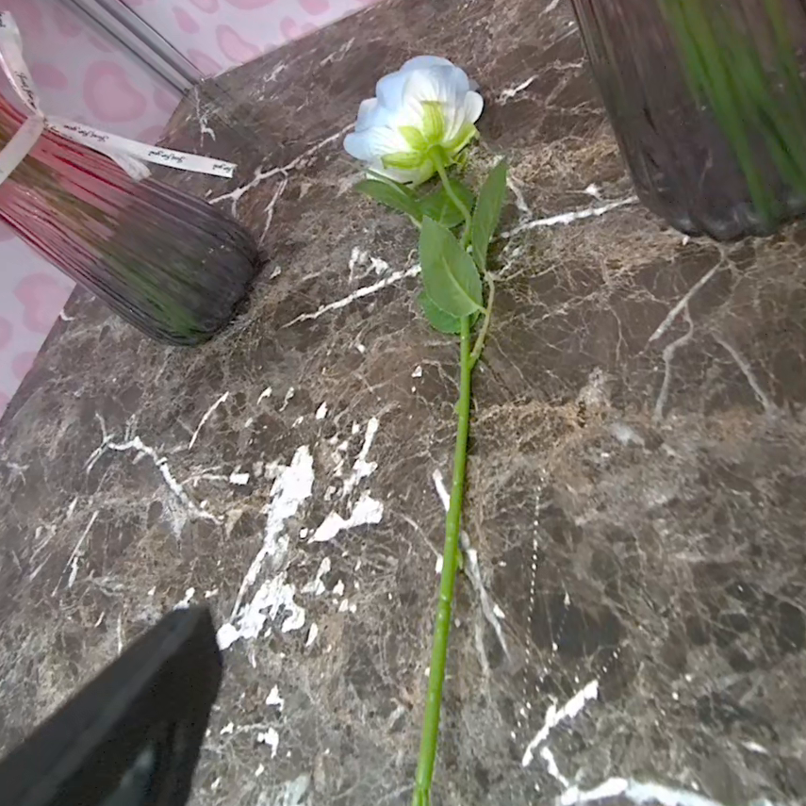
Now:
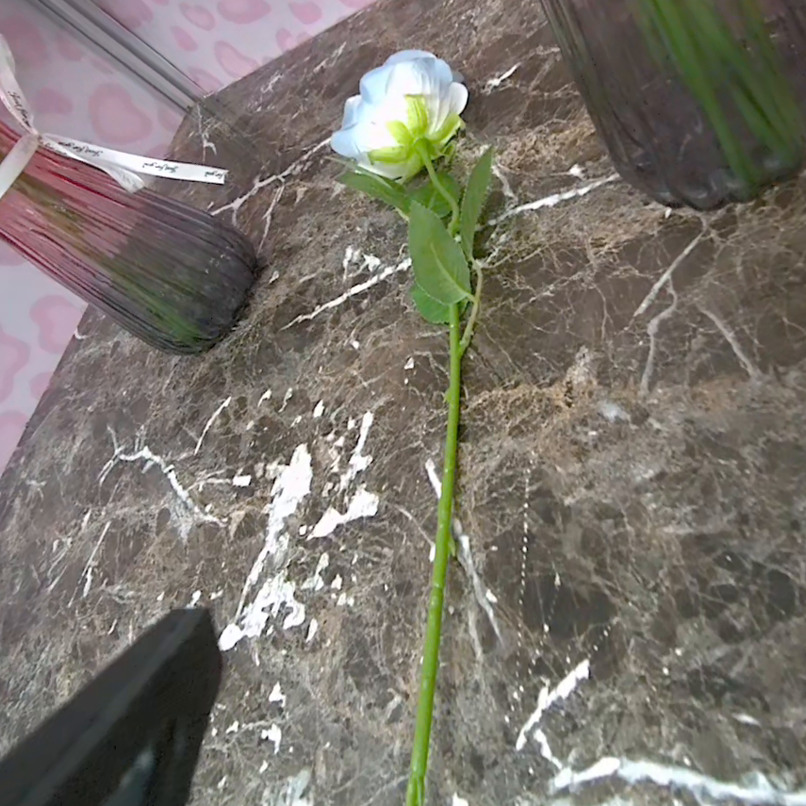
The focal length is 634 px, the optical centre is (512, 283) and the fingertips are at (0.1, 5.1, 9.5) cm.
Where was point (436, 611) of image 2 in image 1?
[443, 624]
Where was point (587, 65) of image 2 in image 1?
[618, 87]
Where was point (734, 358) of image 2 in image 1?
[750, 391]
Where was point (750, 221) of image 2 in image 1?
[768, 255]
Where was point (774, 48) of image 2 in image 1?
[803, 86]
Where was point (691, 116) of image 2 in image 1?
[714, 145]
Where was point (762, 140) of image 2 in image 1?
[785, 177]
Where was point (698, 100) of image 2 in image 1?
[726, 132]
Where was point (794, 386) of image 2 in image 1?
out of view
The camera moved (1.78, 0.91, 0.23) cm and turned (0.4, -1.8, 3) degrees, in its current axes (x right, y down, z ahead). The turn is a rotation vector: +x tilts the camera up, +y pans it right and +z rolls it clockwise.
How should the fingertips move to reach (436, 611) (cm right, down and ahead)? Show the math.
In image 1: (443, 624)
Lens distortion: small
Corrected for the turn = (443, 624) rotated by (-0.4, 1.8, -3) degrees = (481, 632)
Disparity in x = 481 − 436 = 45 px
Pixels from centre = 481 − 512 = -31 px
Depth = (focal length × move right − pixels from centre × move ahead) / disparity = (634 × 1.78 − (-31) × 0.23) / 45 = (1128.52 − (-7.13)) / 45 = 1135.65 / 45 = 25.2 cm
Right of the camera ≈ -3.0 cm
Down from the camera ≈ 12.2 cm
From the fingertips = (right, down, depth) − fingertips = (-3.0, 12.2, 25.2) − (0.1, 5.1, 9.5) = (-3.1, 7.1, 15.7) cm
Between the fingers? no
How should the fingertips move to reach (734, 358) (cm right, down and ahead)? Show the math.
In image 1: (750, 391)
Lens distortion: small
Corrected for the turn = (750, 391) rotated by (-0.4, 1.8, -3) degrees = (779, 384)
Disparity in x = 779 − 734 = 45 px
Pixels from centre = 779 − 512 = 267 px
Depth = (focal length × move right − pixels from centre × move ahead) / disparity = (634 × 1.78 − 267 × 0.23) / 45 = (1128.52 − 61.41) / 45 = 1067.11 / 45 = 23.7 cm
Right of the camera ≈ 8.4 cm
Down from the camera ≈ 2.6 cm
From the fingertips = (right, down, depth) − fingertips = (8.4, 2.6, 23.7) − (0.1, 5.1, 9.5) = (8.3, -2.5, 14.2) cm
Between the fingers? no
